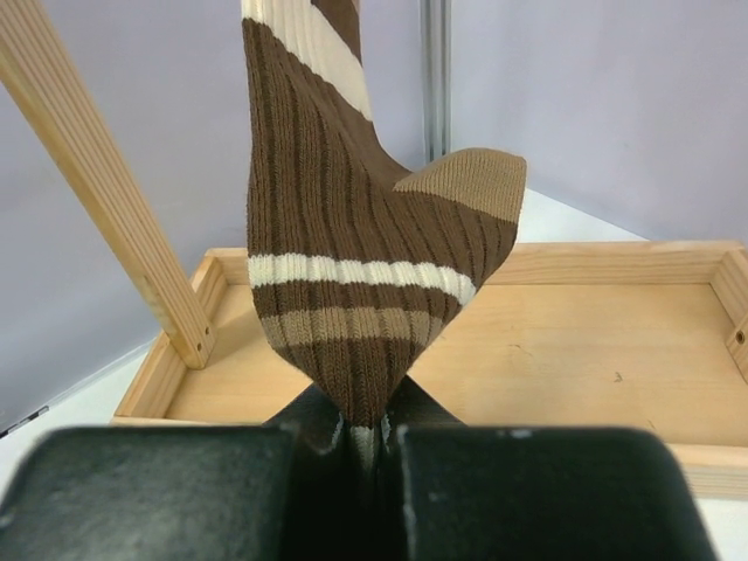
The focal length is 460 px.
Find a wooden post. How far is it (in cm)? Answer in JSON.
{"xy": [40, 76], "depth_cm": 28.0}
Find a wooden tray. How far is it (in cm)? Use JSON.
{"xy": [586, 333], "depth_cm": 44.7}
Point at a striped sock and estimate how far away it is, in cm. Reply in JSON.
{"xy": [369, 251], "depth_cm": 10.2}
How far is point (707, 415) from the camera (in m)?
0.37
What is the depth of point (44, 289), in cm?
47.0
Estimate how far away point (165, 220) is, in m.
0.52
